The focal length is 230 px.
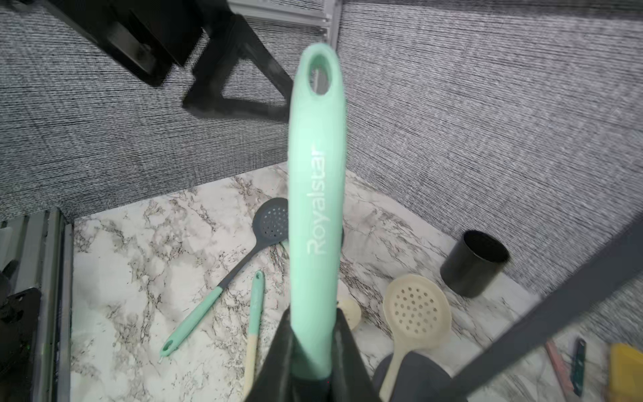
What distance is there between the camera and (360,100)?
2.390ft

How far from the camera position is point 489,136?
1.616 ft

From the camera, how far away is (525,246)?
0.488 m

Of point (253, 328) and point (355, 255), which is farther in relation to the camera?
point (355, 255)

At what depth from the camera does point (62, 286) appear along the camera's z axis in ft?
1.224

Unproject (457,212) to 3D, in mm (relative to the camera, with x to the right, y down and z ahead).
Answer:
(373, 42, 582)

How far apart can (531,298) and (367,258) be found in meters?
0.340

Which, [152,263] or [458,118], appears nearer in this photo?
[152,263]

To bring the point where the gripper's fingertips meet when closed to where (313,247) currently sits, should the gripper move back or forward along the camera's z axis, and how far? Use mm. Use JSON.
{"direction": "back", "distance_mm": 32}

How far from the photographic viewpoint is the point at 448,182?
582 millimetres

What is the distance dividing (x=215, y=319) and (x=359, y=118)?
25.69 inches

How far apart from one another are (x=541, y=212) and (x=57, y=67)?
98.3 cm

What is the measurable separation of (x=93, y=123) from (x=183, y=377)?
520 millimetres

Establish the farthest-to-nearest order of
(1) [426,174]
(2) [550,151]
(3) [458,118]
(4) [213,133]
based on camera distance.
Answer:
(4) [213,133], (1) [426,174], (3) [458,118], (2) [550,151]

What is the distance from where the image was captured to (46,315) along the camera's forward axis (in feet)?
1.093

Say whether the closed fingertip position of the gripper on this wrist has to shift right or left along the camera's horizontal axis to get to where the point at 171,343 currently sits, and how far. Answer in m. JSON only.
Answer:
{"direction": "left", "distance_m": 0.202}

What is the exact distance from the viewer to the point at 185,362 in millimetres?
312

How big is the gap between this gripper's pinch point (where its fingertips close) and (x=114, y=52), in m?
0.141

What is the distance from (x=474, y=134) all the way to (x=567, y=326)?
456mm

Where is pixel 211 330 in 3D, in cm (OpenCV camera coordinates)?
(-15.9, 19.6, 34.9)

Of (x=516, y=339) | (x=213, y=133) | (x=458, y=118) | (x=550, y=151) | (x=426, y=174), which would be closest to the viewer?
(x=516, y=339)

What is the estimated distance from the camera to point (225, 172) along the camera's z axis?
2.446ft

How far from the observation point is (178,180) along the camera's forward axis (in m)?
0.661

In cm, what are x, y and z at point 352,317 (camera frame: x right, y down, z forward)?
(6.6, 19.4, 38.2)

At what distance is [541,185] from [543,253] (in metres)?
0.136

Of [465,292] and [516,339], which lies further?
[465,292]

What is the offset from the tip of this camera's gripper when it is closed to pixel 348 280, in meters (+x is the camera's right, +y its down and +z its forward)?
(0.069, 0.108, 0.354)
